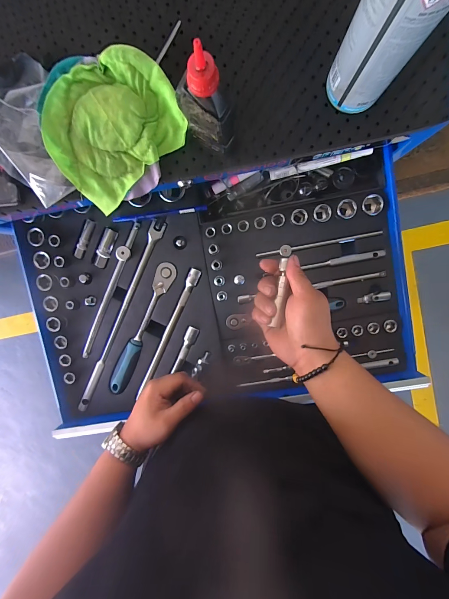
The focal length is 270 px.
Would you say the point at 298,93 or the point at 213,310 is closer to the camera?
the point at 298,93

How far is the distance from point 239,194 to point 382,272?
10.08 inches

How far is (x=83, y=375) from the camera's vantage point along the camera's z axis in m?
0.475

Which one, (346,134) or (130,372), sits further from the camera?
(130,372)

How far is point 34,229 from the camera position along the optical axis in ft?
1.404

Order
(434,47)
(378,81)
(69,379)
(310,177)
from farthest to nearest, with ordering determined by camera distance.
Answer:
(69,379) → (310,177) → (434,47) → (378,81)

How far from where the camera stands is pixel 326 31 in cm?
31.4

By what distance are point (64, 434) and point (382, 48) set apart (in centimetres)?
62.9

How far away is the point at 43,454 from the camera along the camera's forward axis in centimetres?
154.4

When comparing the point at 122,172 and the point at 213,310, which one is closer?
the point at 122,172

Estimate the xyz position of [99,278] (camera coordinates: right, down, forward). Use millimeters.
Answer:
(-211, -36, 451)

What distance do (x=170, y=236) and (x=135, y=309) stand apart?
13.5 centimetres

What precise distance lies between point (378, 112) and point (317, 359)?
0.302m

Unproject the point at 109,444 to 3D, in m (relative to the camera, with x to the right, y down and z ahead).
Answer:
(-0.158, 0.200, 0.368)

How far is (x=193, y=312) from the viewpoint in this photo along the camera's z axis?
1.459ft

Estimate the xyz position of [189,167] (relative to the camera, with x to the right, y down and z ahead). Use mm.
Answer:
(-45, -168, 340)

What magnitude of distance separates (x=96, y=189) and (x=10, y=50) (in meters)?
0.195

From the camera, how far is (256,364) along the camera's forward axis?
444mm

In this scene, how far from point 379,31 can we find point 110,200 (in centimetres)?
31.8

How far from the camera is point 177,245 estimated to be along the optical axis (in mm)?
435

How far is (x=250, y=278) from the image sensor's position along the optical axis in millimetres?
434

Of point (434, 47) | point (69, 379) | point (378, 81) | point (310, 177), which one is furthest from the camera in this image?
point (69, 379)

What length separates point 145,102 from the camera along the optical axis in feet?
1.032
